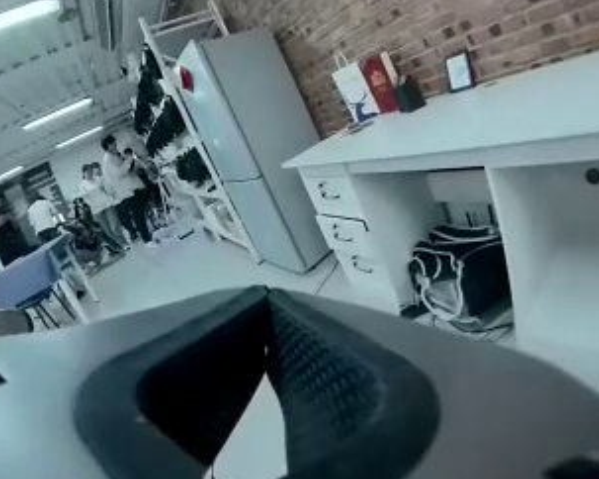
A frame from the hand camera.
Q: Ranking pixel (117, 119) and the desk at (483, 119) by distance from the camera, which comes out farther?
A: pixel (117, 119)
Q: For my depth test, please say which of pixel (534, 105) and pixel (513, 333) is the farther object.
A: pixel (513, 333)
Q: Report the depth value at pixel (333, 34). [metres]
A: 1.277
Q: Identify the one closer to the camera: pixel (499, 22) or pixel (16, 272).
A: pixel (499, 22)
Q: Tell me the distance from the viewpoint to pixel (172, 145). [metres]
A: 2.554
Q: Pixel (333, 34) is how far from the desk at (483, 119) in metres?
A: 1.021
Q: Distance of pixel (117, 119) relative to pixel (16, 272) in metres?
A: 2.983
Q: Checking: how far is pixel (534, 105) from pixel (499, 22) in metres?
A: 0.494
